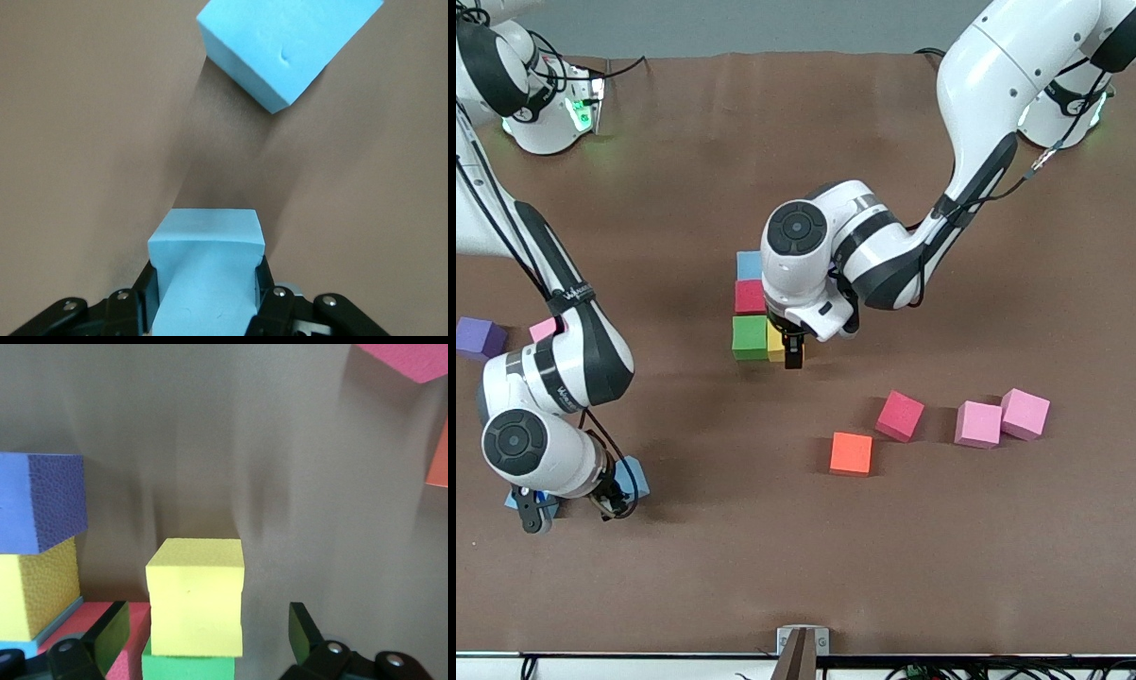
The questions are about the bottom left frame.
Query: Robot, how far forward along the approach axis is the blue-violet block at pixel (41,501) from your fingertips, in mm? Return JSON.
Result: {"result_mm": 8}
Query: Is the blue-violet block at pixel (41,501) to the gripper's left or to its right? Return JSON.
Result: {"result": "left"}
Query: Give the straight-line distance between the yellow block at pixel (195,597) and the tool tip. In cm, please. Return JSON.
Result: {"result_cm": 1.7}
